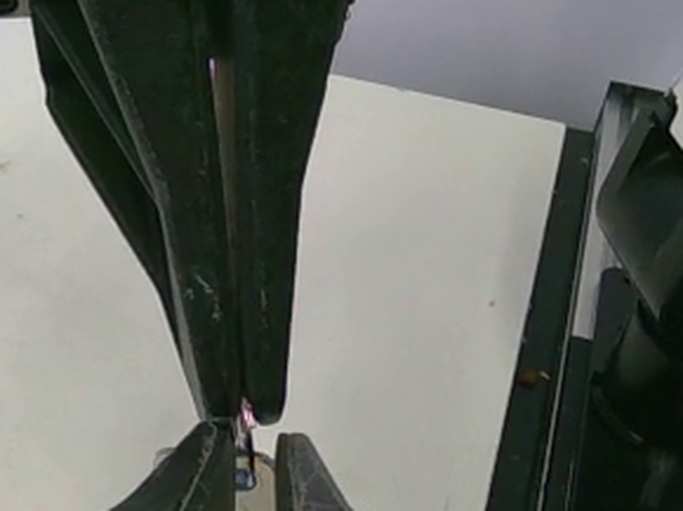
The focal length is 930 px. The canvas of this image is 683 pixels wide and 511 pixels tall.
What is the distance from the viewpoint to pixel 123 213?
0.544 feet

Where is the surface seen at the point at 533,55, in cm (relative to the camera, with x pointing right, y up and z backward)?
(13.2, 13.8, -66.8)

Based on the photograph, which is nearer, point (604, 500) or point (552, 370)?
point (604, 500)

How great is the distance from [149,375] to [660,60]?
1.371 feet

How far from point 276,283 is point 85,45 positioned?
5.2 cm

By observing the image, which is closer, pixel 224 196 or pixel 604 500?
pixel 224 196

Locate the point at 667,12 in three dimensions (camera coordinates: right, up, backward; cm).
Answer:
(21.0, 15.5, -62.8)

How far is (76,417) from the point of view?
1.339 feet

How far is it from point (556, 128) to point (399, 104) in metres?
0.106

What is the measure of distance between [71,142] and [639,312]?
287 millimetres

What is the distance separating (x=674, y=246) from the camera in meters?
0.339

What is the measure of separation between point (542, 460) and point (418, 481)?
59 mm

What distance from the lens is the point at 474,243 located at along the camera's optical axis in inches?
20.96

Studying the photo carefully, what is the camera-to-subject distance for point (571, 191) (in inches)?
22.92

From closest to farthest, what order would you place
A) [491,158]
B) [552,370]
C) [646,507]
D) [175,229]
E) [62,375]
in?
1. [175,229]
2. [646,507]
3. [62,375]
4. [552,370]
5. [491,158]

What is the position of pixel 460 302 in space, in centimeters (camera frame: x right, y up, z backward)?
(6.2, -2.6, -49.2)

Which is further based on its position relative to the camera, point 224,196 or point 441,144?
point 441,144

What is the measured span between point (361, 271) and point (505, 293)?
0.077 m

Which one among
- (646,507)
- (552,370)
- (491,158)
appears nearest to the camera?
(646,507)

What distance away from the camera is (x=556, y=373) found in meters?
0.459

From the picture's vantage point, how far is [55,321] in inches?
17.84

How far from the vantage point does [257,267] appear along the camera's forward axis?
0.463ft

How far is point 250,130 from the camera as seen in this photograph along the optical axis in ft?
0.446
